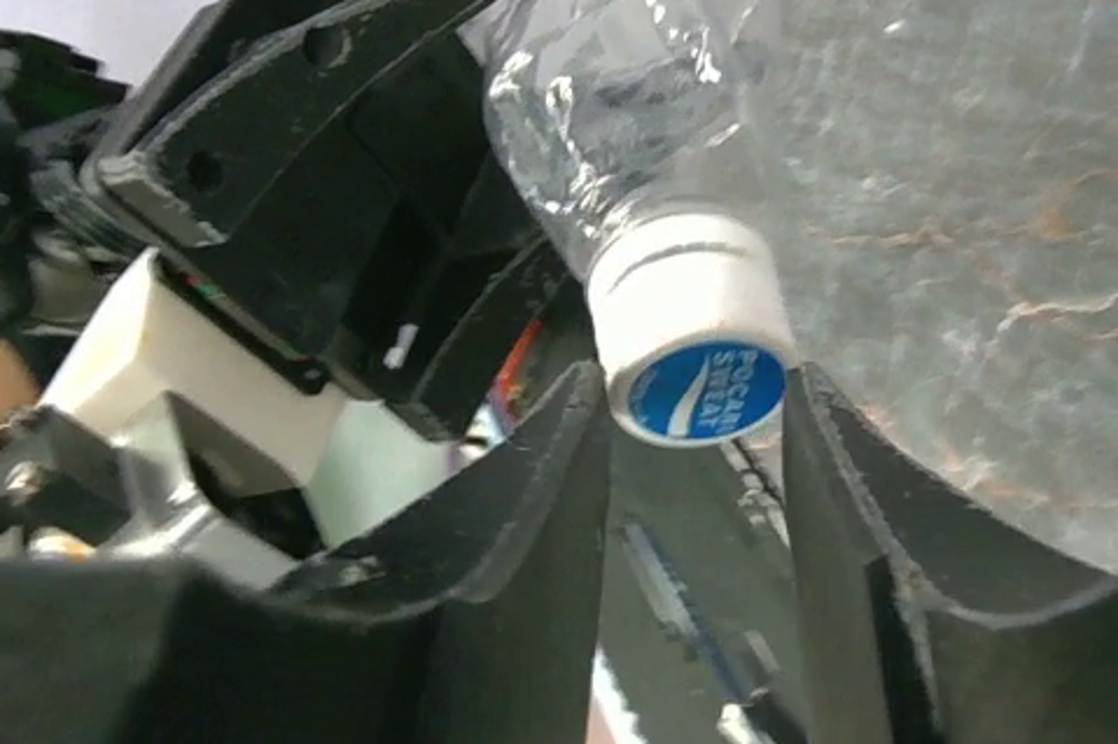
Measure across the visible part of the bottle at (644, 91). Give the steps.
Actual size ≈ 4.9 cm
Edges: (487, 100), (753, 86)
Size in pixels = √((753 − 487)² + (100 − 86)²) = 266 px
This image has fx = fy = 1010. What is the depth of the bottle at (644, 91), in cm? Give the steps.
Distance from the camera = focal length × actual size ÷ size in pixels = 1010 × 4.9 ÷ 266 = 18.6 cm
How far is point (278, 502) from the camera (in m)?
0.21
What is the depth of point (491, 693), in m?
0.06
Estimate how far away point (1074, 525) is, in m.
0.28
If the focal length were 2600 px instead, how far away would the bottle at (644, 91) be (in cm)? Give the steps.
Distance from the camera = focal length × actual size ÷ size in pixels = 2600 × 4.9 ÷ 266 = 47.9 cm
